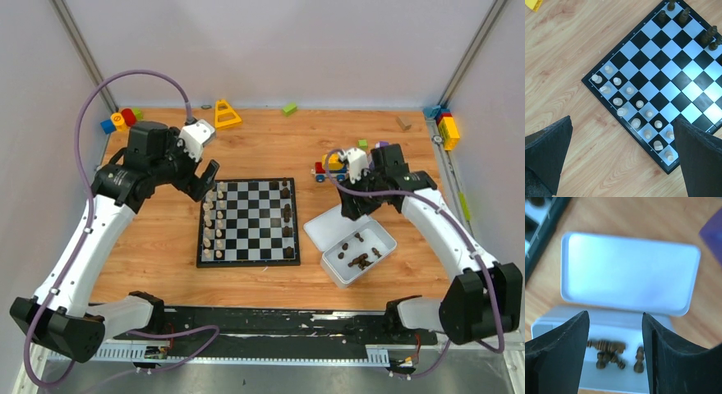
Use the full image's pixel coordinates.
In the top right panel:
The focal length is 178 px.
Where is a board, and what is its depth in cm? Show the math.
Position in the image: (660, 100)
Edge pixels: (628, 33), (718, 128)
Apparent size = sqrt((718 - 628)^2 + (128 - 33)^2) = 131 px
Actual size ≈ 27.8 cm
Depth = focal length * actual size / apparent size = 178 * 27.8 / 131 = 37.8 cm
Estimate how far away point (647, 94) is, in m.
0.38
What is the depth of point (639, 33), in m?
0.39
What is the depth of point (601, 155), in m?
0.41
